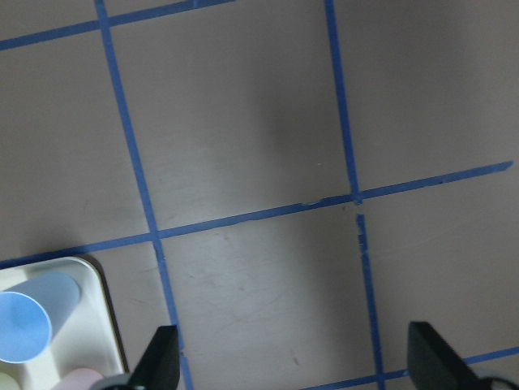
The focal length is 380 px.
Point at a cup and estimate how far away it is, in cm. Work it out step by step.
Pixel: (36, 306)
Edges: (39, 276), (39, 354)
Span in pixels = 354 - 276 = 78 px
Real span ≈ 8.1 cm
Depth = focal length * real span / span in pixels = 380 * 8.1 / 78 = 39.5 cm
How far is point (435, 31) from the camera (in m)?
0.412
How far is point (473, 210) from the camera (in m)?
0.453
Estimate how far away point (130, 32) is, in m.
0.406
